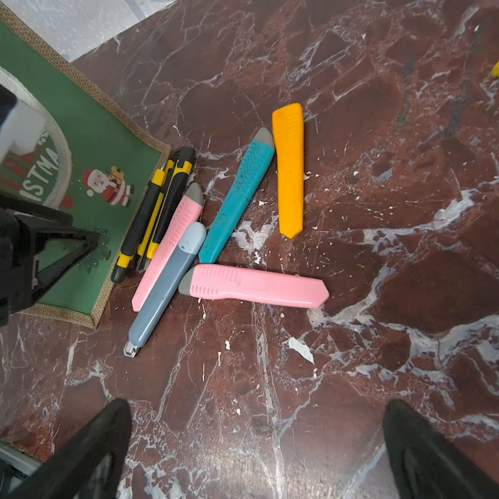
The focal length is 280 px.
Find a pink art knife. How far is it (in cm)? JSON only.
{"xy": [210, 281], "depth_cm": 28.9}
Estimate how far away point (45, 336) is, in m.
0.41
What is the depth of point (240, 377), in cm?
26.2
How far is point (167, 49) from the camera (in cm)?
48.3
